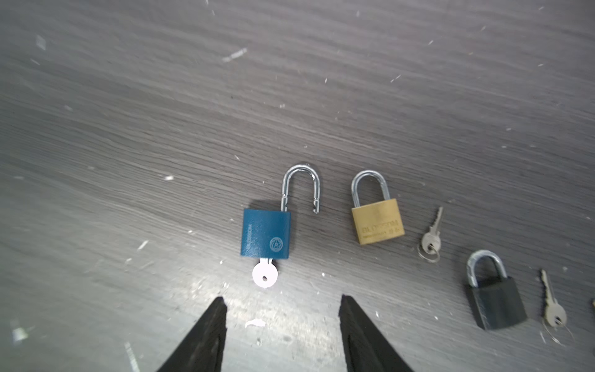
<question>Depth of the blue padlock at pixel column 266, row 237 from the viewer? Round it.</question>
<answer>It's about 6 in away.</answer>
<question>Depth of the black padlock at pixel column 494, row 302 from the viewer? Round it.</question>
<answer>It's about 6 in away.</answer>
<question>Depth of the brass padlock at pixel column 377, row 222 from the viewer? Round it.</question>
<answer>It's about 6 in away.</answer>
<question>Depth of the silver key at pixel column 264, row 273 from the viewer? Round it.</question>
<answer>It's about 6 in away.</answer>
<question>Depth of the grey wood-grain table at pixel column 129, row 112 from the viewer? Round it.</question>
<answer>It's about 7 in away.</answer>
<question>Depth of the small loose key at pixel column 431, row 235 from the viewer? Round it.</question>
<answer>It's about 6 in away.</answer>
